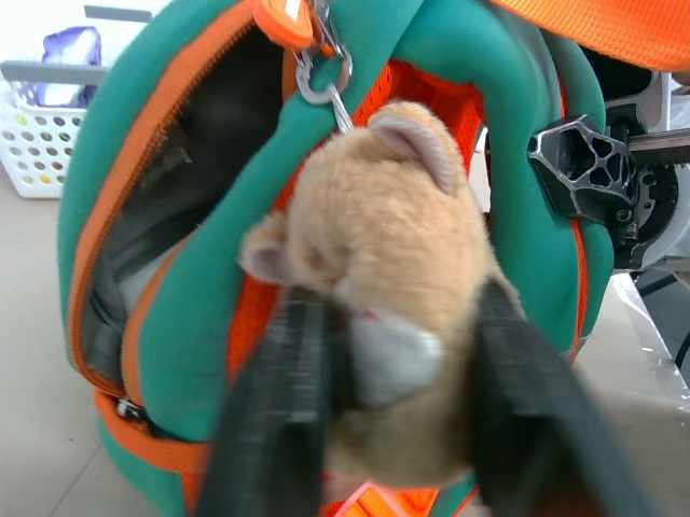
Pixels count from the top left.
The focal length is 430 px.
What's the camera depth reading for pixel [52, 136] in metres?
0.384 m.
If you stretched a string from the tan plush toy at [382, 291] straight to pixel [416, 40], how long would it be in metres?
I'd say 0.064 m.
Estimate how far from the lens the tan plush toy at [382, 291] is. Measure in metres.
I'd say 0.068 m.
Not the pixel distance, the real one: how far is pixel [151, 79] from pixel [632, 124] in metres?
I'd say 0.151 m.
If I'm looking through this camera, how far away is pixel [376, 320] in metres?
It's roughly 0.068 m from the lens.
